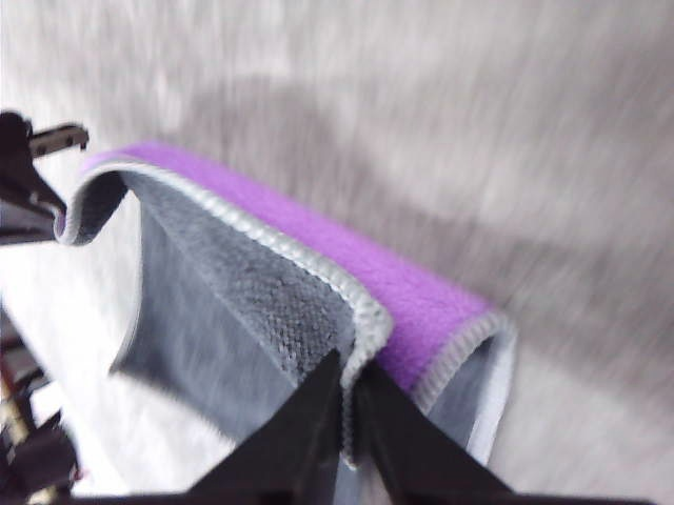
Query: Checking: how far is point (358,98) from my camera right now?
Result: 15.5 centimeters
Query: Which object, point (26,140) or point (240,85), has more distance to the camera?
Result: Point (26,140)
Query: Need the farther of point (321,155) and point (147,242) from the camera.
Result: Point (147,242)
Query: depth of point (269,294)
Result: 17.7 centimeters
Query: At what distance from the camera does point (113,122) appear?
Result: 30.9 centimeters
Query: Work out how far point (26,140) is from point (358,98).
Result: 17.9 centimeters
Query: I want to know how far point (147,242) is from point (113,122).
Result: 8.6 centimeters
